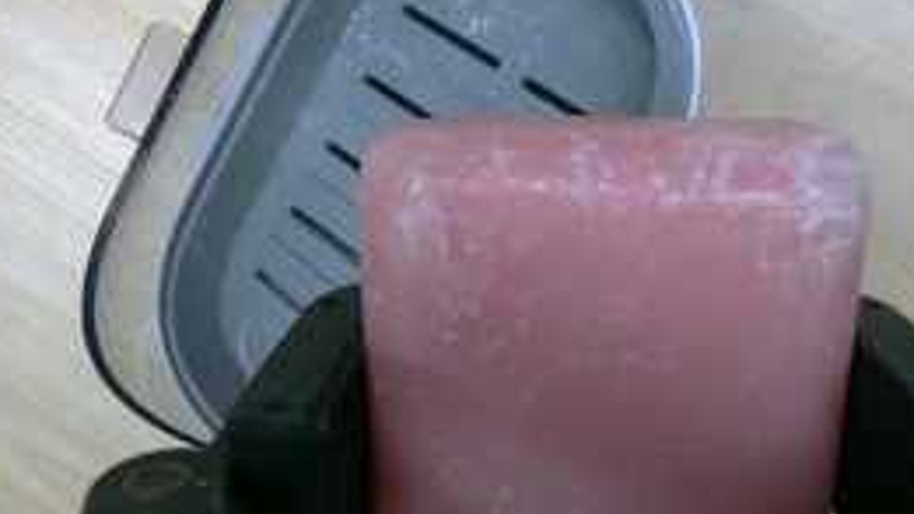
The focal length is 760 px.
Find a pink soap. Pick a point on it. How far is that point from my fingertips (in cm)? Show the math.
Where the fingertips would meet: at (587, 334), depth ≈ 11.2 cm
Pink soap: at (614, 260), depth ≈ 7.3 cm
Forward = object depth - fingertip depth = 7.3 - 11.2 = -3.9 cm
Right of the fingertips ≈ -0.1 cm
Down from the fingertips ≈ -0.9 cm
Distance = sqrt(forward^2 + right^2 + down^2) = sqrt((-3.9)^2 + (-0.1)^2 + (-0.9)^2) = 4.0 cm
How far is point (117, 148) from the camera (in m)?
0.195
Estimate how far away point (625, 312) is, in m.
0.074
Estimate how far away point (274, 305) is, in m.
0.168
